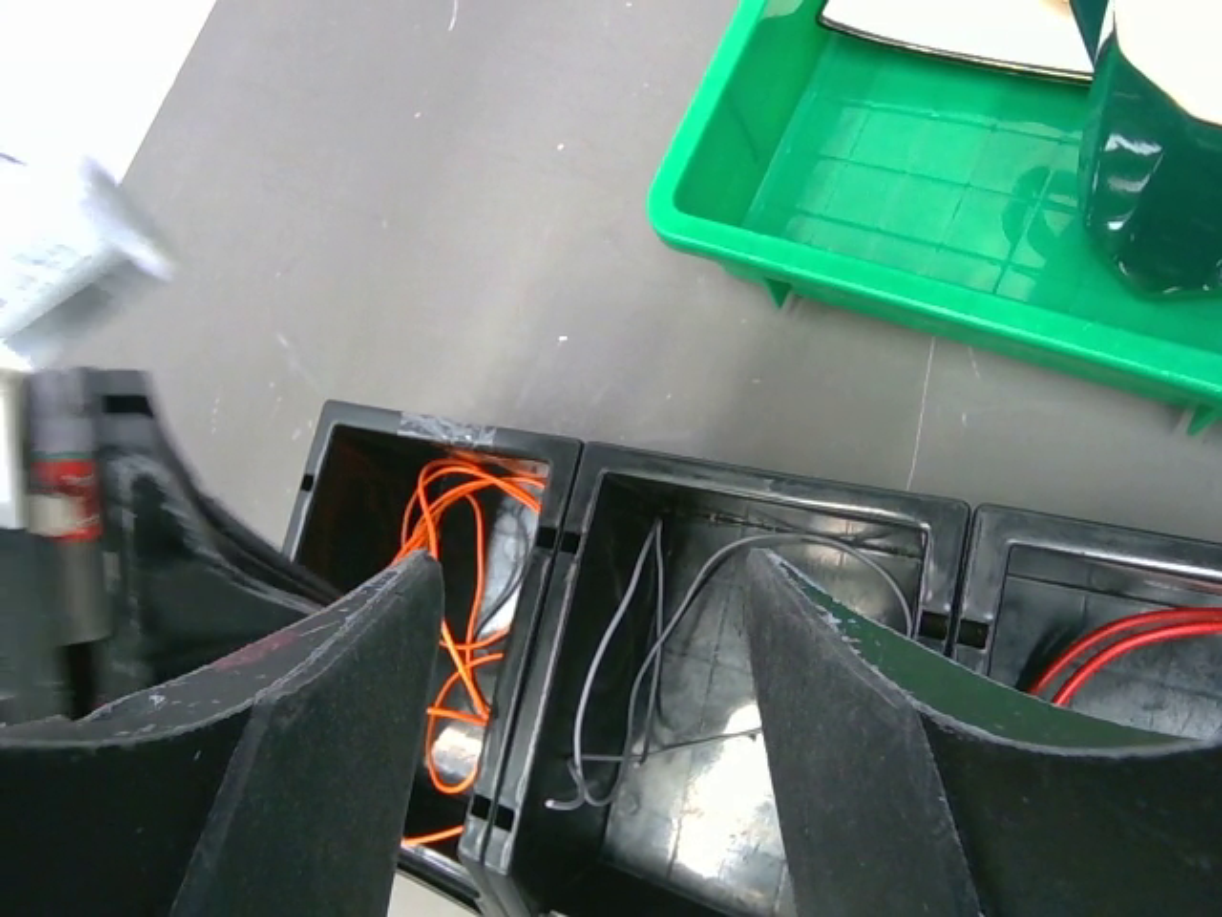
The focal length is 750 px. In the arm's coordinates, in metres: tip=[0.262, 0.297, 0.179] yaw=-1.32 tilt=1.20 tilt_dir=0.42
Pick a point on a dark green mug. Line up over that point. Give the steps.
Dark green mug: at (1152, 142)
Spot straight below the gripper: (761, 628)
Error right in the picture ≈ 0.127 m
Error up in the picture ≈ 0.109 m
Picture right, in the arm's axes = (cos(yaw), sin(yaw)) = (cos(-1.32), sin(-1.32)) = (0.248, -0.969)
Picture up, in the arm's axes = (-sin(yaw), cos(yaw)) = (0.969, 0.248)
Move = error right × picture right + error up × picture up = 0.127 × (0.248, -0.969) + 0.109 × (0.969, 0.248) = (0.137, -0.096) m
New position = tip + move = (0.262, 0.297) + (0.137, -0.096) = (0.399, 0.201) m
Length of the move = √(0.137² + (-0.096)²) = 0.167 m
Lined up before the move (within 0.02 m)? 0.167 ≥ 0.02, so no
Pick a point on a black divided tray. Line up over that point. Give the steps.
Black divided tray: at (367, 459)
Spot straight below the gripper: (761, 628)
Error right in the picture ≈ -0.148 m
Error up in the picture ≈ 0.069 m
Picture right, in the arm's axes = (cos(yaw), sin(yaw)) = (cos(-1.32), sin(-1.32)) = (0.248, -0.969)
Picture up, in the arm's axes = (-sin(yaw), cos(yaw)) = (0.969, 0.248)
Move = error right × picture right + error up × picture up = -0.148 × (0.248, -0.969) + 0.069 × (0.969, 0.248) = (0.030, 0.161) m
New position = tip + move = (0.262, 0.297) + (0.030, 0.161) = (0.292, 0.458) m
Length of the move = √(0.030² + 0.161²) = 0.164 m
Lined up before the move (within 0.02 m)? 0.164 ≥ 0.02, so no
